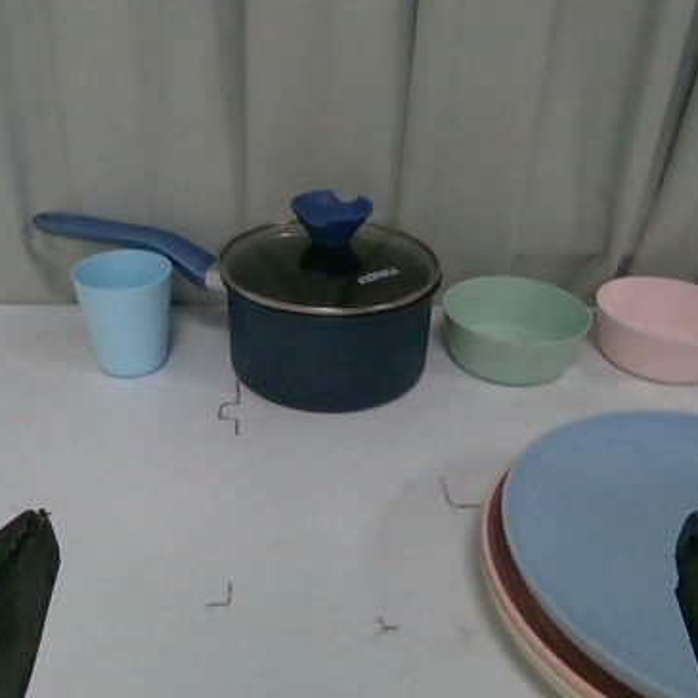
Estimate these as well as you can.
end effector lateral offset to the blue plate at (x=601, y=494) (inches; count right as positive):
7.4
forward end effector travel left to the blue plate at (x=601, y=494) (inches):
11.1
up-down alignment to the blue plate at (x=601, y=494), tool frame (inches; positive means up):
-9.2
